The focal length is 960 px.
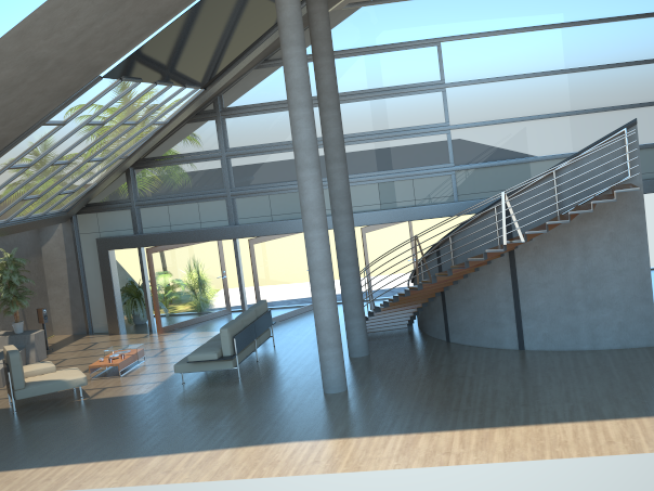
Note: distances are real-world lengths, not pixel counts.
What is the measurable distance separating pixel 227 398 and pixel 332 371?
72.2 inches

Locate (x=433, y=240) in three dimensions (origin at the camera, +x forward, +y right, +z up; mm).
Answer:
(34256, 3824, 194)

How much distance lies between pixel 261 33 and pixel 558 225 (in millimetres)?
6991

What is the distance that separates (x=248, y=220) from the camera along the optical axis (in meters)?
21.5

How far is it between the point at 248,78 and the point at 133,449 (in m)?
10.1

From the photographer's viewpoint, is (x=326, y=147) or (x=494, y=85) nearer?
(x=326, y=147)

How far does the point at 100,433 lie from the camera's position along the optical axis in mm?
14352

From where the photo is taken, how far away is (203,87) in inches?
770

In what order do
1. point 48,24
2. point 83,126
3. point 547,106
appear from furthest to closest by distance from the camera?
point 547,106
point 83,126
point 48,24

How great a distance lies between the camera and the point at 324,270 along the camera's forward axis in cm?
1466

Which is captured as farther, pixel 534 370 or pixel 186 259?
pixel 186 259

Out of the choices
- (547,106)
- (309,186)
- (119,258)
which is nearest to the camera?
(309,186)

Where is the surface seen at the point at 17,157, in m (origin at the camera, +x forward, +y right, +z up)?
(16.10, -5.10, 1.45)

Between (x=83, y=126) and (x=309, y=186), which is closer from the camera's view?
(x=309, y=186)

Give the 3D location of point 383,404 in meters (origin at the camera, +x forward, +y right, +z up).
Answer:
(13.85, 0.82, -2.29)

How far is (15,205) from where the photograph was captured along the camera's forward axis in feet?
62.2

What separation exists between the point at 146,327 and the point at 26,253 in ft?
10.7

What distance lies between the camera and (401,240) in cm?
2179

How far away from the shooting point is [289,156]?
21036 mm

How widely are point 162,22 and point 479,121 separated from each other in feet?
26.7

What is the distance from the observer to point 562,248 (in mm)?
15363

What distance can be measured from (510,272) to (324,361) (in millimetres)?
3552

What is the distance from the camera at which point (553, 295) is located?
1556cm
